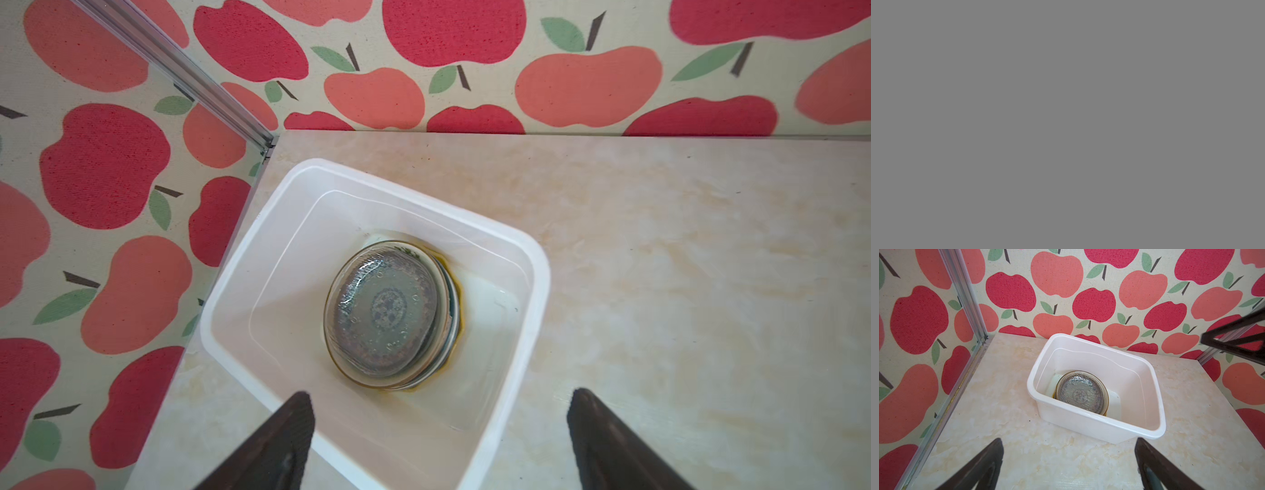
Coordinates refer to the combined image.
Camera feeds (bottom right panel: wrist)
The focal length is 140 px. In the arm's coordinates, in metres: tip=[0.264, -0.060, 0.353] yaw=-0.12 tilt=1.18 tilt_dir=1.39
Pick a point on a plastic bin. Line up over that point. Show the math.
Plastic bin: pixel (1087, 426)
Where the gripper would land: (1049, 479)
Gap right in the picture ≈ 0.089 m
Gap up in the picture ≈ 0.096 m
Picture right, in the arm's axes = (cos(yaw), sin(yaw)) = (cos(-0.12), sin(-0.12)) = (0.993, -0.120)
Picture up, in the arm's axes = (-sin(yaw), cos(yaw)) = (0.120, 0.993)
Move = gap right × picture right + gap up × picture up = 0.089 × (0.993, -0.120) + 0.096 × (0.120, 0.993) = (0.100, 0.085) m
Goal = tip + move = (0.264, -0.060) + (0.100, 0.085) = (0.364, 0.025) m
Distance to move = √(0.100² + 0.085²) = 0.131 m
Already lined up (within 0.02 m)? 0.131 ≥ 0.02, so no
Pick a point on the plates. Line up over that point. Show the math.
Plates: pixel (1080, 392)
Where the gripper would land: (1049, 479)
Gap right in the picture ≈ 0.090 m
Gap up in the picture ≈ 0.220 m
Picture right, in the arm's axes = (cos(yaw), sin(yaw)) = (cos(-0.12), sin(-0.12)) = (0.993, -0.120)
Picture up, in the arm's axes = (-sin(yaw), cos(yaw)) = (0.120, 0.993)
Move = gap right × picture right + gap up × picture up = 0.090 × (0.993, -0.120) + 0.220 × (0.120, 0.993) = (0.116, 0.208) m
Goal = tip + move = (0.264, -0.060) + (0.116, 0.208) = (0.380, 0.148) m
Distance to move = √(0.116² + 0.208²) = 0.238 m
Already lined up (within 0.02 m)? 0.238 ≥ 0.02, so no
